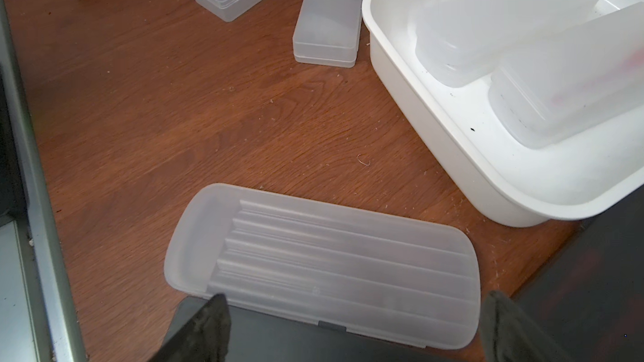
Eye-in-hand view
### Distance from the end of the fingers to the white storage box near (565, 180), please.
I estimate 0.250 m.

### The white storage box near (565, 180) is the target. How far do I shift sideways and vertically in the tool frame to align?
Move the gripper 0.180 m to the right and 0.063 m down.

